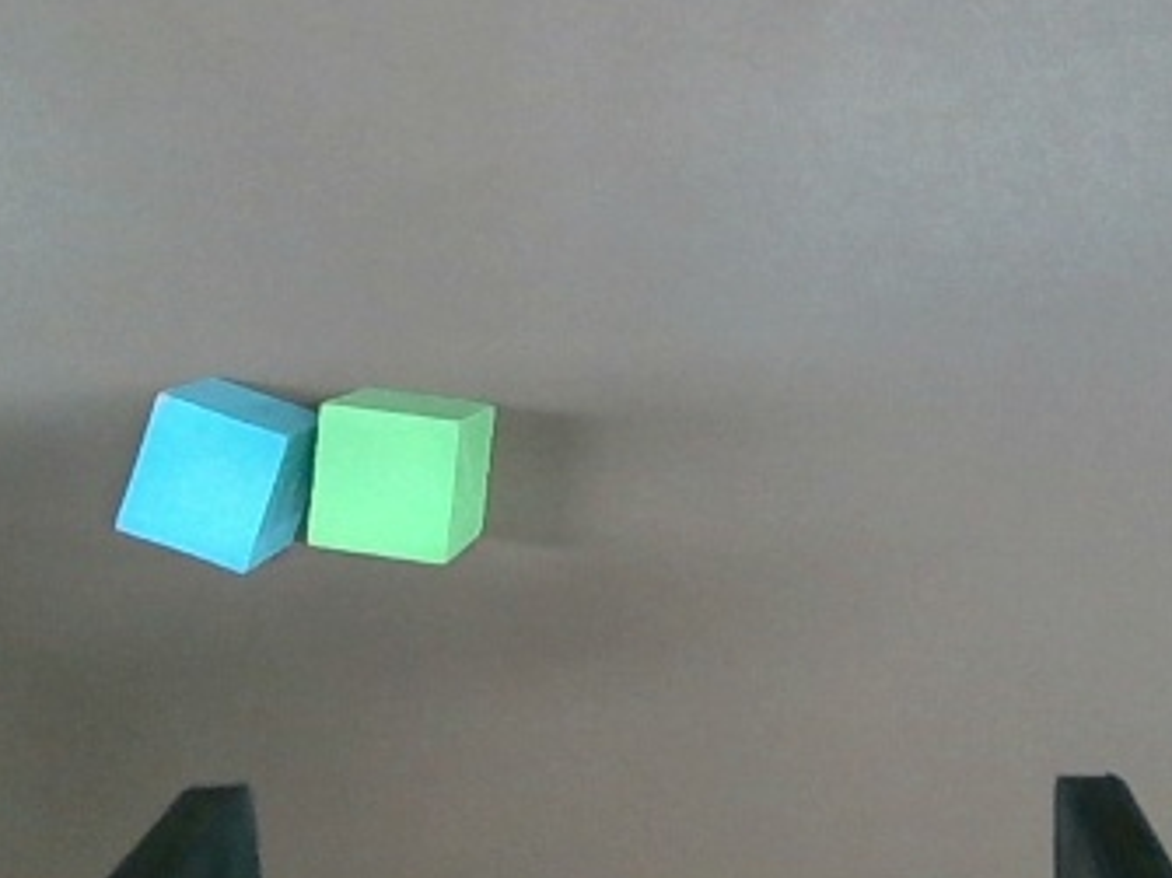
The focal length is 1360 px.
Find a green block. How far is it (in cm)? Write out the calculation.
Pixel: (397, 477)
Endpoints: (392, 558), (410, 394)
Size in the image = sqrt((410 - 392)^2 + (558 - 394)^2) = 165 px
Real size: about 6.8 cm
Depth = focal length * real size / size in the image = 1360 * 6.8 / 165 = 56.0 cm
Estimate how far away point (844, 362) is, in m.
0.61
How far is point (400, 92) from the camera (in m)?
0.61
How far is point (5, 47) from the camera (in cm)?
61.1
